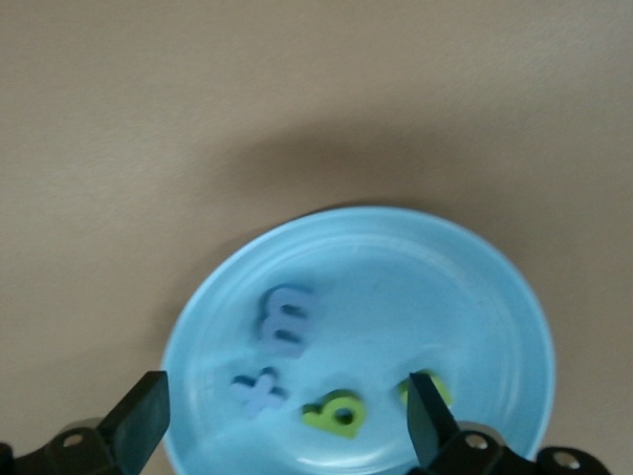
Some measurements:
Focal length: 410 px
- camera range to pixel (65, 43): 185 mm
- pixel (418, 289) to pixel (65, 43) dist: 209 mm
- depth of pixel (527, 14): 199 mm
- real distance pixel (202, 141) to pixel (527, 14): 170 mm
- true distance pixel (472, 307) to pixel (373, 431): 90 mm
